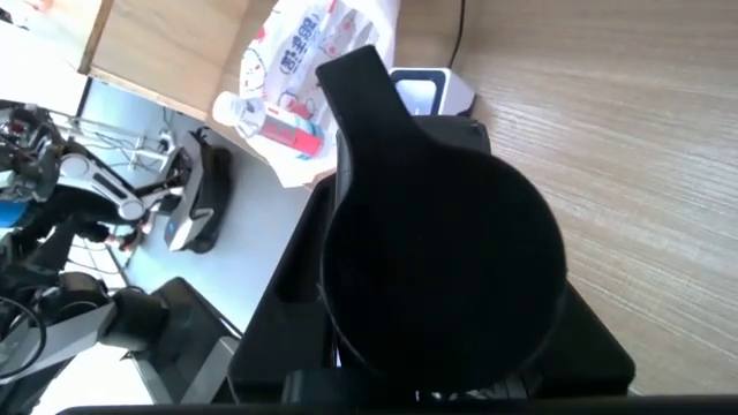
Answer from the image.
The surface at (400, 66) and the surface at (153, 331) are 21.2 inches apart.
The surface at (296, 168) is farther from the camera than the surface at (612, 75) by 8.1 inches.
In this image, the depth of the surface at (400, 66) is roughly 21.8 inches.
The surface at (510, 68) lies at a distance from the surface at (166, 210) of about 91.3 inches.
